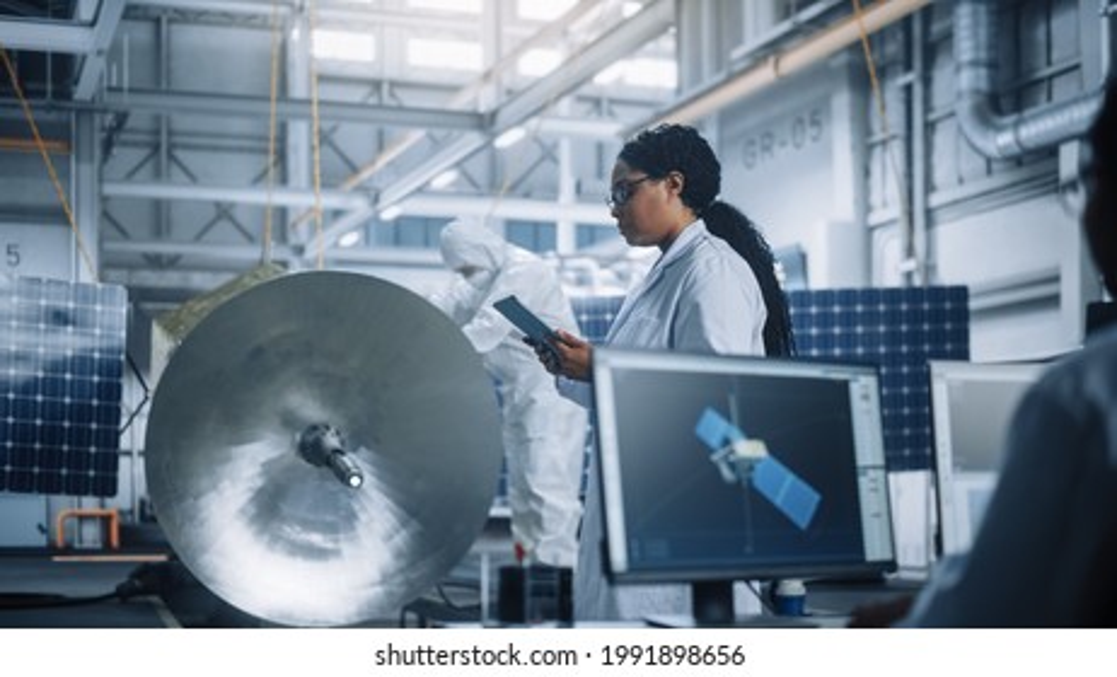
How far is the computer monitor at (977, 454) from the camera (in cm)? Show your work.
Edges: (965, 361), (962, 551)
True size: about 26.3 cm
Size in pixels = sqrt((965 - 962)^2 + (551 - 361)^2) = 190 px
Focal length: about 1430 px
Depth = focal length * true size / size in pixels = 1430 * 26.3 / 190 = 197.9 cm
